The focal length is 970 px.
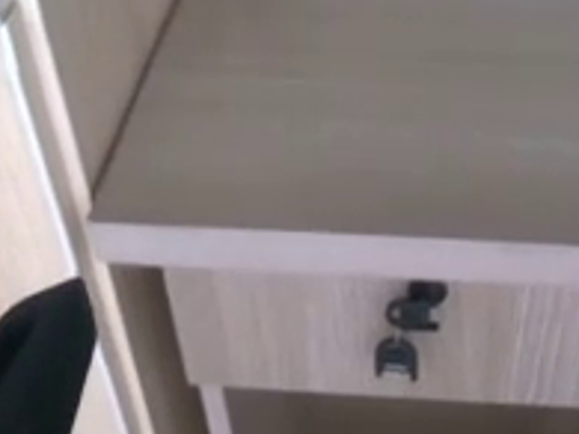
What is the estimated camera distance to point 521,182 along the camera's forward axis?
51.9 cm

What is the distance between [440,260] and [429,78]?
142mm

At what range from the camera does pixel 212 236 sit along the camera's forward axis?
1.663 feet

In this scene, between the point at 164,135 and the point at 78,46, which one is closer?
the point at 78,46

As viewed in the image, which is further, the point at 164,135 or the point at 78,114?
the point at 164,135

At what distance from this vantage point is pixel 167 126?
0.57m

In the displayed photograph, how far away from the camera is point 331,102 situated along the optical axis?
1.896 feet

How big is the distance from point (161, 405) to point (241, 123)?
0.21 m

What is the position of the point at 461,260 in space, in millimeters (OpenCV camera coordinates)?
(87, 22, 492)

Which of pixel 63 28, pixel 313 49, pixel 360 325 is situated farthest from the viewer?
pixel 313 49

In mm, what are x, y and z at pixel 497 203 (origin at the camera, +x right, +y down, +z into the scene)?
(108, -6, 508)

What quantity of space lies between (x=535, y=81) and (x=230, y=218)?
0.21m

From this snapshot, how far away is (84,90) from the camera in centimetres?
51.8

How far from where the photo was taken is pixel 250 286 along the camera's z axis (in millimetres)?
539

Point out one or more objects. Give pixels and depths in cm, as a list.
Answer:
- drawer [434, 346]: 55.0 cm

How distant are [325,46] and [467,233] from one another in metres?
0.18

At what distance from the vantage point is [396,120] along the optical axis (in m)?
0.56

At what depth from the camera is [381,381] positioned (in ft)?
1.90
